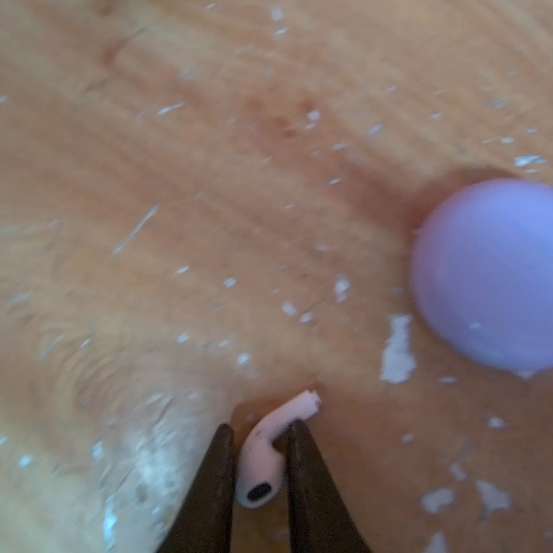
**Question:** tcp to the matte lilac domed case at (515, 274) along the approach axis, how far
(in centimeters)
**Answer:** Roughly 1.1 centimeters.

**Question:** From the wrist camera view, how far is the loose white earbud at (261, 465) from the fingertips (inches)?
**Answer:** Roughly 0.3 inches.

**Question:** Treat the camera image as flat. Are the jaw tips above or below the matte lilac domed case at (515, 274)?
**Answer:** Below.

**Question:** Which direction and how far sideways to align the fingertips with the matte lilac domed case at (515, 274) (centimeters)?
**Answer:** Right 6.7 centimeters.

